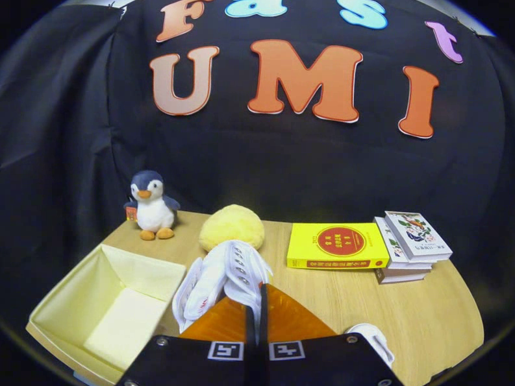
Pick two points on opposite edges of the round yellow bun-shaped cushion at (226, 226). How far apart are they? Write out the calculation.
Actual span ≈ 15.2 cm
Edge pixels: (201, 228), (262, 225)
Span in pixels = √((262 - 201)² + (228 - 225)²) = 61 px
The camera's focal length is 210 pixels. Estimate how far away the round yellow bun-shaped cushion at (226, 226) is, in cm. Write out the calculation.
Depth = focal length × actual span / span in pixels = 210 × 15.2 / 61 = 52.3 cm
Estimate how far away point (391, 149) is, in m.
0.610
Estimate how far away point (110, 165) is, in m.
0.831
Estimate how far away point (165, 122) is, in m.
0.754
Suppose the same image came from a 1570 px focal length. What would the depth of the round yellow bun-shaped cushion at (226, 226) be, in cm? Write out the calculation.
Depth = focal length × actual span / span in pixels = 1570 × 15.2 / 61 = 391.2 cm
